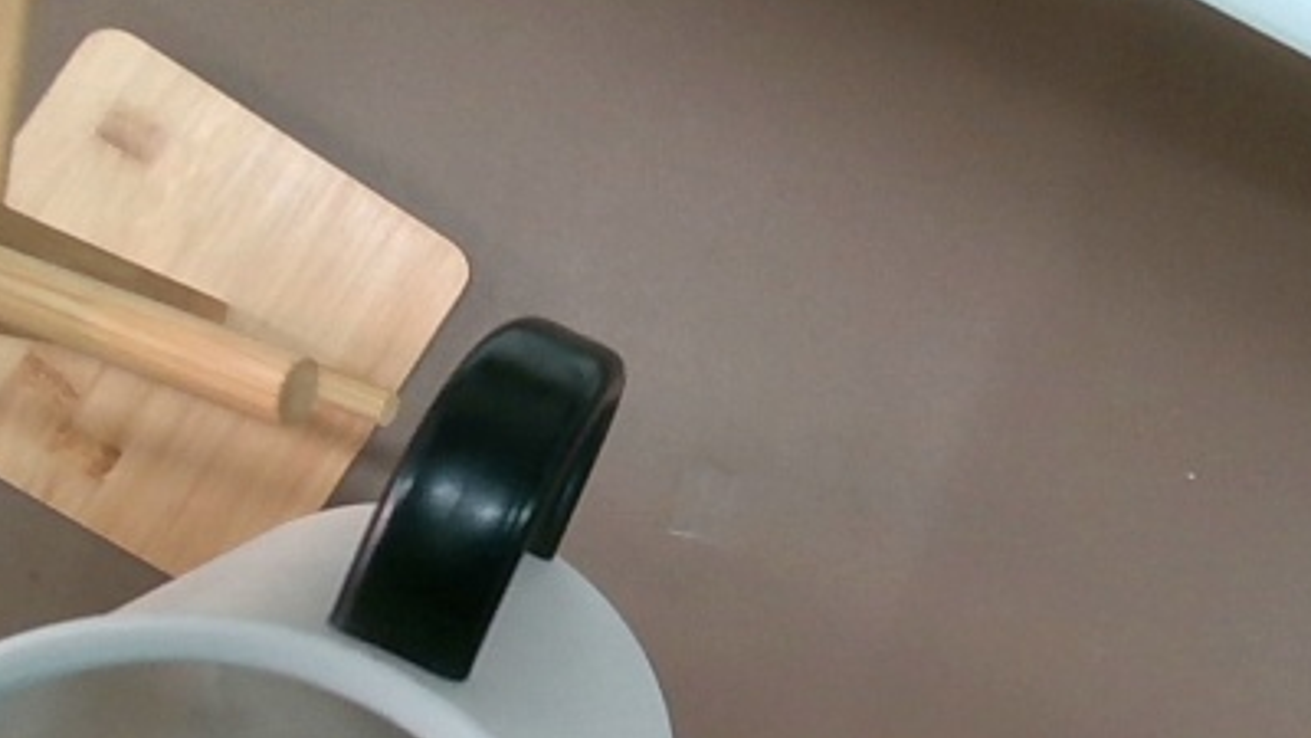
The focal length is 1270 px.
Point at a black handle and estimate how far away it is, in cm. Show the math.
Pixel: (489, 477)
Opposite edges: (407, 661), (558, 326)
Size in pixels = √((558 - 407)² + (661 - 326)²) = 367 px
Physical size ≈ 3.8 cm
Depth = focal length × physical size / size in pixels = 1270 × 3.8 / 367 = 13.1 cm
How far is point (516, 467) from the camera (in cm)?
12.8
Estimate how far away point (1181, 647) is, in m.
0.557
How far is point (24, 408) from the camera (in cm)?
45.9
